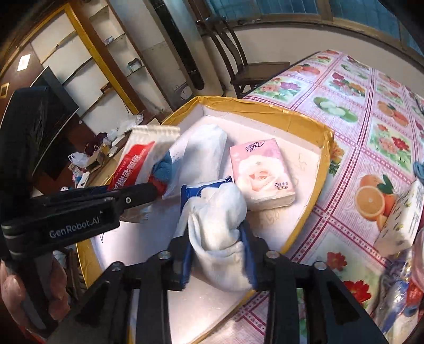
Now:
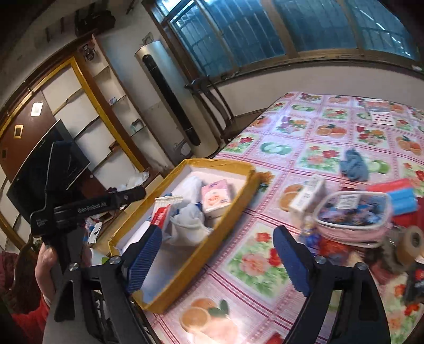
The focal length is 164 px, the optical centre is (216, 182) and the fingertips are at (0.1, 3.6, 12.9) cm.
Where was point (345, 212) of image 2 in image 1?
out of view
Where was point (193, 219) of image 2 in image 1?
[231, 233]
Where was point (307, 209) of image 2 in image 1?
[414, 240]
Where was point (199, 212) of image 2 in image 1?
[244, 209]
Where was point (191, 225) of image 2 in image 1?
[225, 252]
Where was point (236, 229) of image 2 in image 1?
[299, 241]
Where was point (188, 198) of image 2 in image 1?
[203, 162]
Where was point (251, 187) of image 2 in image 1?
[328, 168]
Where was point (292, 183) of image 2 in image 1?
[368, 171]
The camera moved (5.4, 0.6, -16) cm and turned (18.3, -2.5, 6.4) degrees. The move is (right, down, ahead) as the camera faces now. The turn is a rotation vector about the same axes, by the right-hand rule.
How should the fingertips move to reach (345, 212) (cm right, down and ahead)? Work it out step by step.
Same point in image 1: out of view, so can't triangulate
Depth ≈ 13.5 cm
Right of the camera ≈ 14.1 cm
Down from the camera ≈ 3.3 cm
From the fingertips = (right, down, depth) - fingertips = (14.1, 3.3, 13.5) - (0.1, 3.6, 12.9) = (14.0, -0.3, 0.6) cm
Between the fingers? no
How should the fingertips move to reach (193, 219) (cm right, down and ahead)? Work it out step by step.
Same point in image 1: (231, 233)
Lens distortion: small
Corrected for the turn = (231, 233) rotated by (-18.3, 2.5, -6.4) degrees = (251, 297)
Disparity in y = 297 - 219 = 78 px
Pixels from centre = 297 - 182 = 115 px
Depth = (focal length · move down - pixels from centre · move ahead) / disparity = (164 · 0.6 - 115 · (-16)) / 78 = (98.4 - (-1840)) / 78 = 1938.4 / 78 = 24.9 cm
Right of the camera ≈ -3.6 cm
Down from the camera ≈ 5.8 cm
From the fingertips = (right, down, depth) - fingertips = (-3.6, 5.8, 24.9) - (0.1, 3.6, 12.9) = (-3.7, 2.2, 12.0) cm
Between the fingers? no
